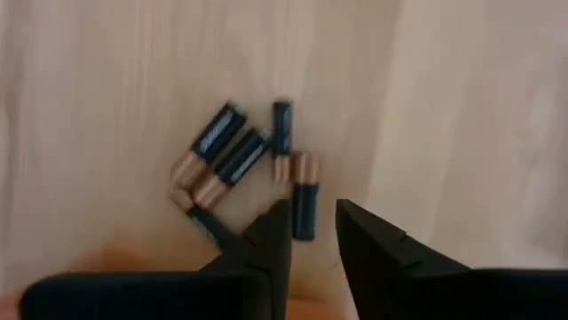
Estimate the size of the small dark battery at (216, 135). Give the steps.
Actual span ≈ 3.0 cm
Endpoints: (199, 156), (238, 109)
Span in the image = √((238 - 199)² + (156 - 109)²) = 61 px
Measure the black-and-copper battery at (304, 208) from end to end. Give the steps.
Actual span ≈ 4.6 cm
Endpoints: (303, 240), (306, 153)
Span in the image = √((306 - 303)² + (240 - 153)²) = 87 px
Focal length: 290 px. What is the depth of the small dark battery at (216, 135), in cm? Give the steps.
Distance from the camera = focal length · actual span / span in the image = 290 · 3.0 / 61 = 14.3 cm
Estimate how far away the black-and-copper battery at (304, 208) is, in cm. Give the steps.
Distance from the camera = focal length · actual span / span in the image = 290 · 4.6 / 87 = 15.3 cm
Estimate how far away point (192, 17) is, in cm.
14.4
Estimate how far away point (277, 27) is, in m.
0.150
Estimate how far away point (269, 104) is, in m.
0.153
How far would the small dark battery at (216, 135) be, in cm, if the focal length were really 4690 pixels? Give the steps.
Distance from the camera = focal length · actual span / span in the image = 4690 · 3.0 / 61 = 230.7 cm
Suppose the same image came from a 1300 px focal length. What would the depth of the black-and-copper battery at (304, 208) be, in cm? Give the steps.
Distance from the camera = focal length · actual span / span in the image = 1300 · 4.6 / 87 = 68.7 cm
